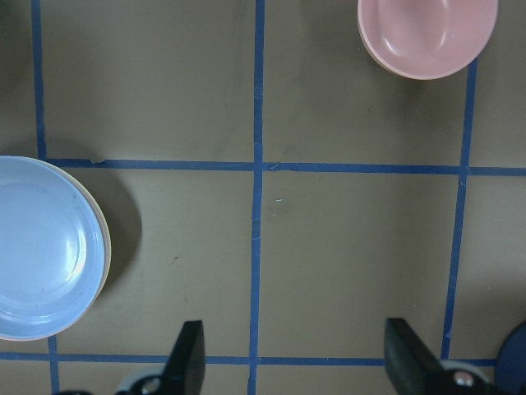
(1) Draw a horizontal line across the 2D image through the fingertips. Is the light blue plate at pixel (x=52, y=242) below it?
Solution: No.
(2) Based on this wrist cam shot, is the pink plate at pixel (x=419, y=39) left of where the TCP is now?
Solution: no
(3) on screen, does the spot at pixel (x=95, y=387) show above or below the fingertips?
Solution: The spot at pixel (x=95, y=387) appears below the fingertips in the picture.
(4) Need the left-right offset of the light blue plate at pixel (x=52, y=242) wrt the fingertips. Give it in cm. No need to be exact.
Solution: For the light blue plate at pixel (x=52, y=242): 26 centimeters to the left.
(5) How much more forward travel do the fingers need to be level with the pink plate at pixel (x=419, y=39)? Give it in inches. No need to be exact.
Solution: Approx. 11 inches.
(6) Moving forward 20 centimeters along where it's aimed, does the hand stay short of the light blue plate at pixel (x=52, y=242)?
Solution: yes
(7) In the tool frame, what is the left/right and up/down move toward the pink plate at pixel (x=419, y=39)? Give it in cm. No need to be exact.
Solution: The in-plane displacement from the gripper axis to the pink plate at pixel (x=419, y=39) amounts to 15 centimeters to the right and 20 centimeters up.
